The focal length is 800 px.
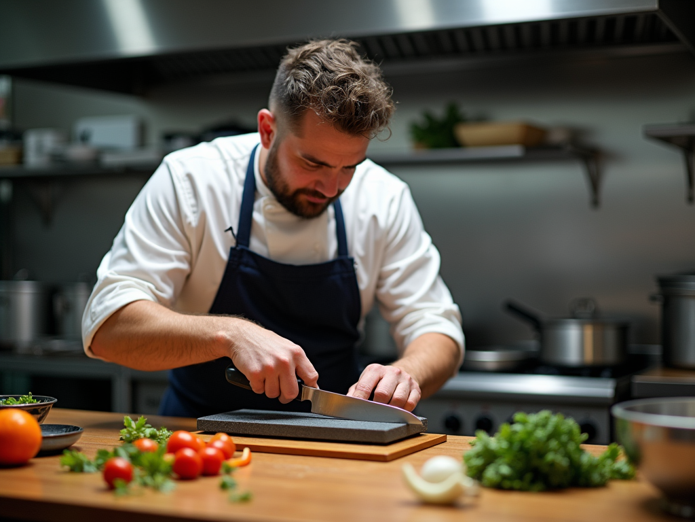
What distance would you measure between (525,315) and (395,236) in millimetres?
822

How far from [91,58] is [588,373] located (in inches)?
75.5

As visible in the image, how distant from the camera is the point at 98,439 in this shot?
54.2 inches

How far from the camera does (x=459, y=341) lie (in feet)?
5.94

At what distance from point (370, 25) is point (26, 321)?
184 centimetres

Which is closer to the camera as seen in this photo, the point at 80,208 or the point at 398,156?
the point at 398,156

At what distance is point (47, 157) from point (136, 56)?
89 cm

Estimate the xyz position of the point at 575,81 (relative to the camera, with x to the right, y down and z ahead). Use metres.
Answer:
(0.79, -0.62, 2.80)

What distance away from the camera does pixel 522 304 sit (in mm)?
2898

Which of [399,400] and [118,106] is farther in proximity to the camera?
[118,106]

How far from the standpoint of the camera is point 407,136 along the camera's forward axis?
3.05 m

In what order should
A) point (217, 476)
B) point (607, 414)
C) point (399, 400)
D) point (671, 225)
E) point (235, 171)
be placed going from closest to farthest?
1. point (217, 476)
2. point (399, 400)
3. point (235, 171)
4. point (607, 414)
5. point (671, 225)

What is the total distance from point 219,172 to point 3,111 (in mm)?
2449

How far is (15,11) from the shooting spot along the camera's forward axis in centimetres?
289

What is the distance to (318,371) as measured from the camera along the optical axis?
5.85ft

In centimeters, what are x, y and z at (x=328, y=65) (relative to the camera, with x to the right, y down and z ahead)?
(-4, -39, 159)

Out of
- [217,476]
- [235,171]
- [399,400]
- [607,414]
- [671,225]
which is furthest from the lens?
[671,225]

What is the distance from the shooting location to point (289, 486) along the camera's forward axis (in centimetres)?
104

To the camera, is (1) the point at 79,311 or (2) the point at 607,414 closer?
(2) the point at 607,414

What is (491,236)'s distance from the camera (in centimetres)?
296

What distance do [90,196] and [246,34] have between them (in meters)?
1.41

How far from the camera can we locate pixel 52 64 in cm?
284

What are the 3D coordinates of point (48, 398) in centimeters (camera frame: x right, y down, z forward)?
(-51, 24, 138)
